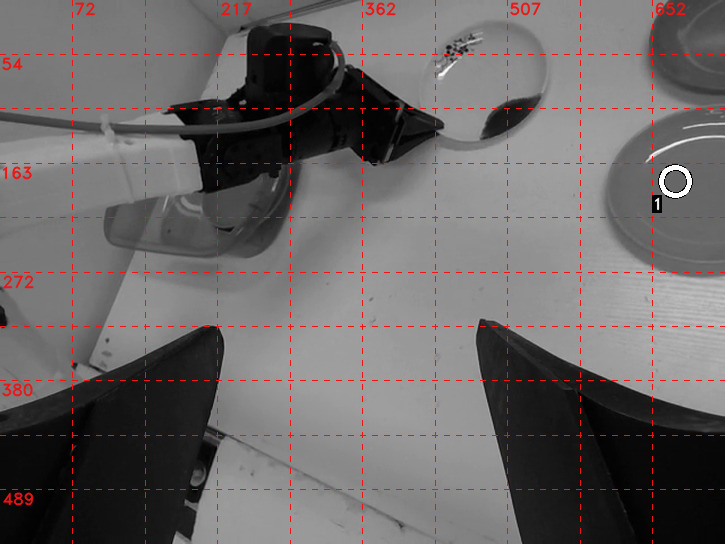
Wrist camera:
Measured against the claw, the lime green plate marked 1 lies right.
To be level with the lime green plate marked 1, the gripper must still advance 233 millimeters.
